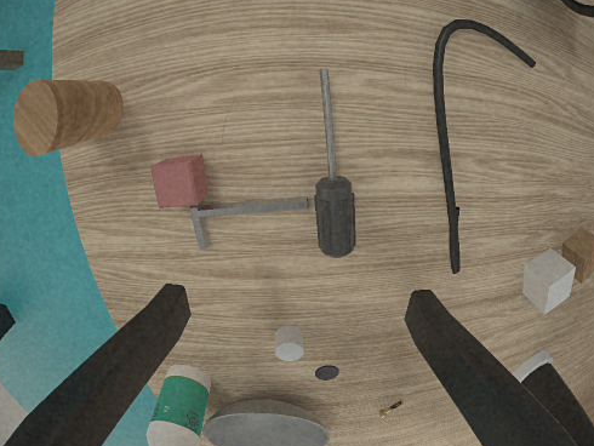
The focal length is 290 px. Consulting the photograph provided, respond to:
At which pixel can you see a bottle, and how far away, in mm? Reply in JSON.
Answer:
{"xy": [180, 411], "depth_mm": 201}

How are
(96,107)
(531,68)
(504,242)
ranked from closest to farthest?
(96,107)
(531,68)
(504,242)

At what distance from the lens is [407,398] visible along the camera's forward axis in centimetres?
29.2

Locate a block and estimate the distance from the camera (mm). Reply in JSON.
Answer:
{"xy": [180, 181], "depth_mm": 151}

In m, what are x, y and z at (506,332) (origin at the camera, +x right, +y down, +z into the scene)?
(0.247, 0.131, 0.257)

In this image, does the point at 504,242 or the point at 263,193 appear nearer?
the point at 263,193

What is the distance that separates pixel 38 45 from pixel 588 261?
1.91 meters

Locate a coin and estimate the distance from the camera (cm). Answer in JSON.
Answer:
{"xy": [326, 372], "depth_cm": 25.5}

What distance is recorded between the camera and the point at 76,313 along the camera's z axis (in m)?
1.40

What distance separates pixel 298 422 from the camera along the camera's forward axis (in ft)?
0.95

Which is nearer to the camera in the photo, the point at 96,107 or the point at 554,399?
the point at 96,107

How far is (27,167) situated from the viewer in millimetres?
1023

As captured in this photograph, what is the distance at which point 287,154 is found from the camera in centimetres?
17.3

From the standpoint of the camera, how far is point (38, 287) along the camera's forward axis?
133.0cm

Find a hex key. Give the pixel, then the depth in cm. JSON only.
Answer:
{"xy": [240, 210], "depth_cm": 17.9}

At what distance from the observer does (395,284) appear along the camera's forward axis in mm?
216

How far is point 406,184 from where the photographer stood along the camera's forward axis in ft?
0.60

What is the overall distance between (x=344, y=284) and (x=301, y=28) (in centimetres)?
18.1

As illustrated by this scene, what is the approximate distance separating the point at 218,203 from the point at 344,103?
103 millimetres

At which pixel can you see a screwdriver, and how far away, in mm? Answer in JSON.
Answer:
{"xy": [333, 193], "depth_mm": 160}

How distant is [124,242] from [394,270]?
212 mm

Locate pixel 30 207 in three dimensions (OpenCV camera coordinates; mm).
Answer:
(-1503, -81, 1112)

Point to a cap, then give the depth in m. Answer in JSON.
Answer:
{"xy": [289, 343], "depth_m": 0.210}
